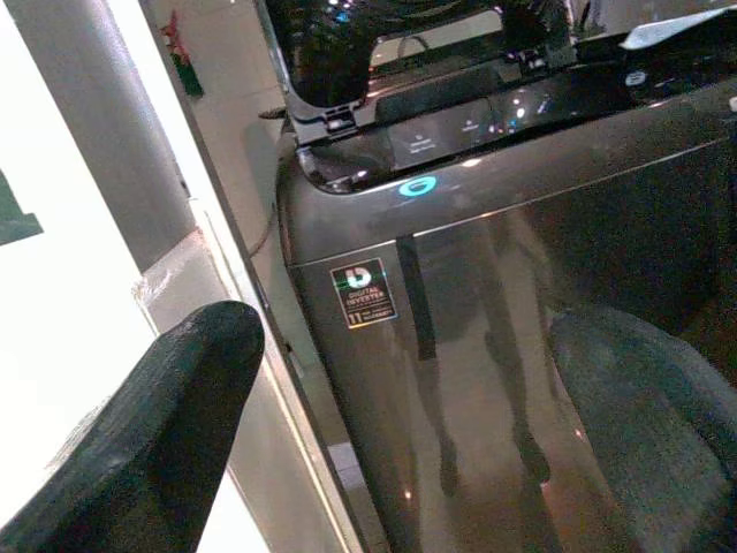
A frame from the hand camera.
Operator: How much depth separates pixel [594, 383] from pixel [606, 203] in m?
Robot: Roughly 0.329 meters.
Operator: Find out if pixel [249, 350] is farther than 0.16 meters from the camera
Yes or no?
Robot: No.
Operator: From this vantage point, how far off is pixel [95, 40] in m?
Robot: Roughly 0.284 meters from the viewpoint.
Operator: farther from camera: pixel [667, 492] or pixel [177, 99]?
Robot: My answer is pixel [177, 99].
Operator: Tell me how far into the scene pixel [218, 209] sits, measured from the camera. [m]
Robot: Close to 0.360 meters.
